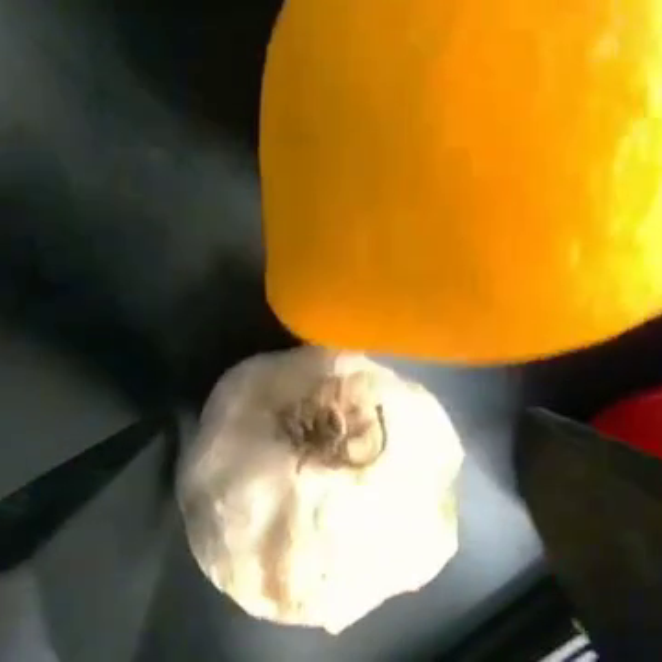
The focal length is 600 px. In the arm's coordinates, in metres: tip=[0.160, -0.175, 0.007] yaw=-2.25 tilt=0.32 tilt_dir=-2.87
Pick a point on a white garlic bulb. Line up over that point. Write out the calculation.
White garlic bulb: pixel (319, 482)
Going straight down, the gripper lands at: (358, 434)
Gap right in the image ≈ -0.012 m
Gap up in the image ≈ 0.003 m
Image right, in the arm's axes = (cos(yaw), sin(yaw)) = (cos(-2.25), sin(-2.25)) = (-0.628, -0.778)
Image up, in the arm's axes = (-sin(yaw), cos(yaw)) = (0.778, -0.628)
Move = gap right × image right + gap up × image up = -0.012 × (-0.628, -0.778) + 0.003 × (0.778, -0.628) = (0.010, 0.007) m
New position = tip + move = (0.160, -0.175) + (0.010, 0.007) = (0.170, -0.168) m
Length of the move = √(0.010² + 0.007²) = 0.012 m
Already lined up (within 0.02 m)? 0.012 < 0.02, so yes
